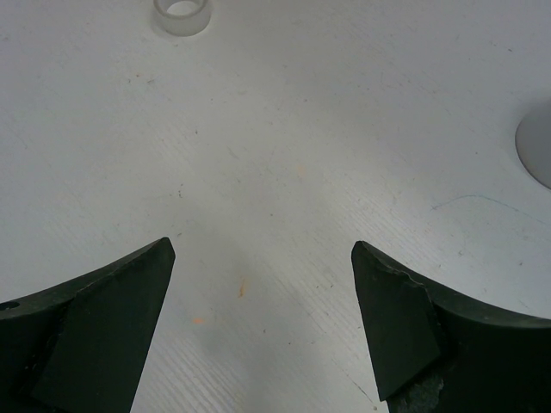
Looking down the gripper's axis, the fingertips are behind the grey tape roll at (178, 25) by 24.5 centimeters.
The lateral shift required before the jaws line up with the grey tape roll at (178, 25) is 8.5 centimeters to the left.
